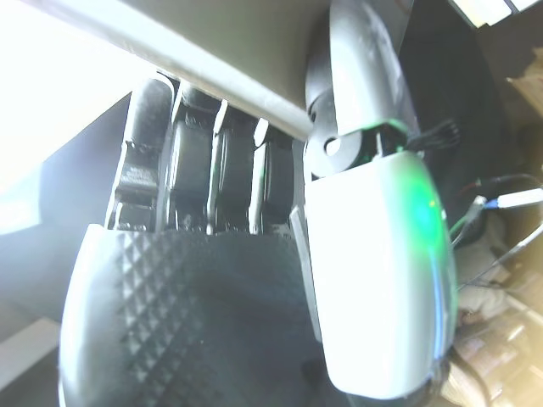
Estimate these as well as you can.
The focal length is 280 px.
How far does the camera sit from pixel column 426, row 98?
About 79.4 cm from the camera.
